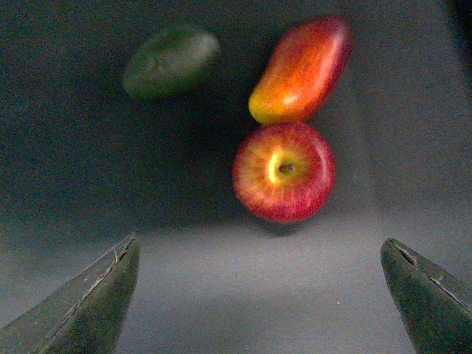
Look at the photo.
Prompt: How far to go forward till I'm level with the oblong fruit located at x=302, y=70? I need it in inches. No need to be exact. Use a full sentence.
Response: The axial distance from the jaws to the oblong fruit located at x=302, y=70 is 7 inches.

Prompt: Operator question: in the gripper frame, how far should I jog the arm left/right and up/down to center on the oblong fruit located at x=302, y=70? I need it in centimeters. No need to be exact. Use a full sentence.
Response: The sideways and vertical offset from the gripper's axis to the oblong fruit located at x=302, y=70 is 5 centimeters right and 3 centimeters up.

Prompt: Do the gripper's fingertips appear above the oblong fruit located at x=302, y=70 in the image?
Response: No.

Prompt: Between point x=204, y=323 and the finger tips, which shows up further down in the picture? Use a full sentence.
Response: Point x=204, y=323 is further down in the picture.

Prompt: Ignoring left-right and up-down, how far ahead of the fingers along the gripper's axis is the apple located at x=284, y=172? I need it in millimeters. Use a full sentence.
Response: Looking down the gripper's axis, the fingertips are behind the apple located at x=284, y=172 by 107 millimeters.

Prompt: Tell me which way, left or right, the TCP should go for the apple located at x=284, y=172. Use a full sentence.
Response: With respect to the fingers, the apple located at x=284, y=172 is located on the right.

